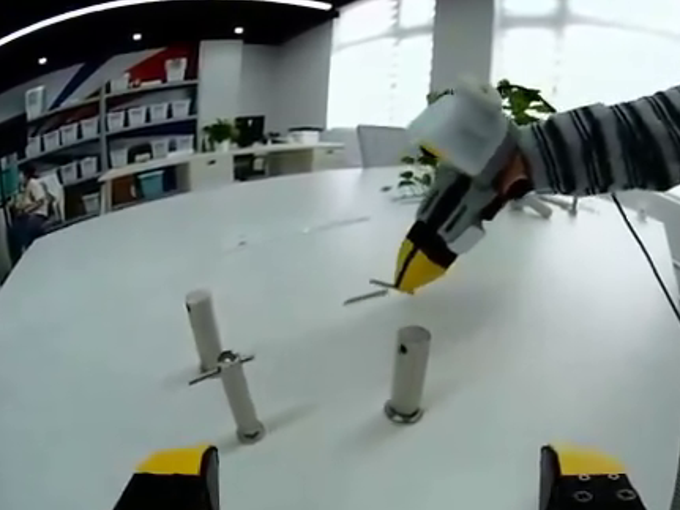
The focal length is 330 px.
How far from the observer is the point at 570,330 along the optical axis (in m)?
0.29

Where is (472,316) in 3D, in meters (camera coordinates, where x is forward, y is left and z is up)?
(0.318, -0.135, -0.061)

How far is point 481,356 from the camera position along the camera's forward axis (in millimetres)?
258

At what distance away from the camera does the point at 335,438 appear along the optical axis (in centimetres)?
18.4

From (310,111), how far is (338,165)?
5.449 feet

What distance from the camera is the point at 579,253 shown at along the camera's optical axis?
53.2 cm

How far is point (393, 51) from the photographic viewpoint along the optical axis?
321.9 centimetres

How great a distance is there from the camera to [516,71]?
217.1cm

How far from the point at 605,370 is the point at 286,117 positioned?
5594mm

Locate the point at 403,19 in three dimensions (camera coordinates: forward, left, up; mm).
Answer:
(3013, -606, 2662)

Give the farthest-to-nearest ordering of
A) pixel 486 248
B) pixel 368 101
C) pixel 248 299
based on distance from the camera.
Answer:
pixel 368 101, pixel 486 248, pixel 248 299

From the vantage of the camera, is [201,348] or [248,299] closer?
[201,348]

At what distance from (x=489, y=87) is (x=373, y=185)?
2.662 ft

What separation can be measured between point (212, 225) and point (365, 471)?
56.6cm

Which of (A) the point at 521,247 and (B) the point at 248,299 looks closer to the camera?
(B) the point at 248,299

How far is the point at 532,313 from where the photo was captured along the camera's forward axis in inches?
12.71

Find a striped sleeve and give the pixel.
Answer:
(666, 131)

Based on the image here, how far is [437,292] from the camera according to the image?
36.5 cm
